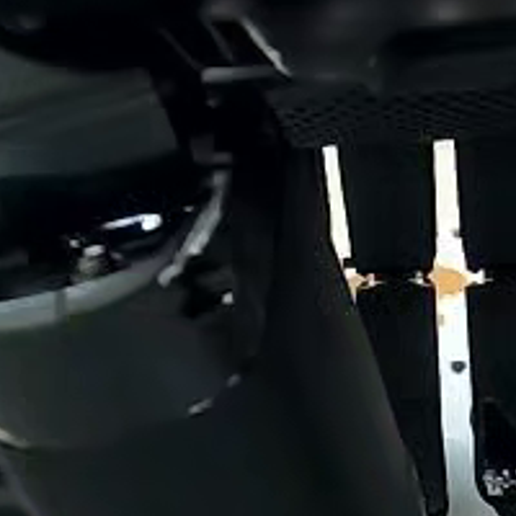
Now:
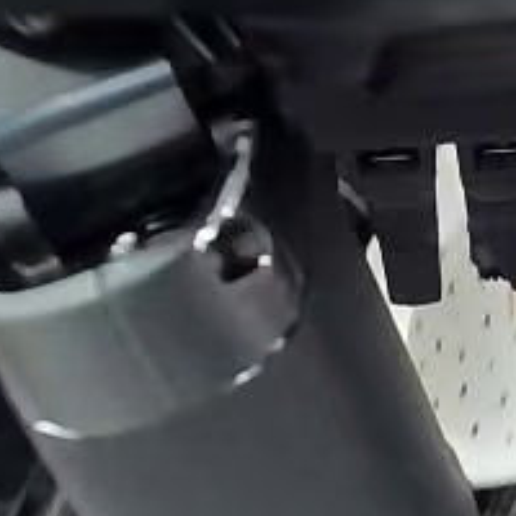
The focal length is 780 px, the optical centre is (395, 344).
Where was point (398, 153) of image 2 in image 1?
on the gripper
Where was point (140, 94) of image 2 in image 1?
moved
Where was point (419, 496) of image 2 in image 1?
on the gripper
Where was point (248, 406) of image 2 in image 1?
on the gripper
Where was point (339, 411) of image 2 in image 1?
on the gripper
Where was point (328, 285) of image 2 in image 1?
on the gripper
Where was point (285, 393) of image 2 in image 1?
on the gripper
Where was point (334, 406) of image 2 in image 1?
on the gripper
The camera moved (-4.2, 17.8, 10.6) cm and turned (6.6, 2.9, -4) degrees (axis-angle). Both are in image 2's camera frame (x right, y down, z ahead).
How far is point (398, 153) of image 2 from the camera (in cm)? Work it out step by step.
In image 1: it moves with the camera, so can't triangulate
Depth: about 11.2 cm
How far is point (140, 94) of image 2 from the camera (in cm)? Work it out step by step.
In image 1: it moved, so can't triangulate
Depth: about 6.2 cm
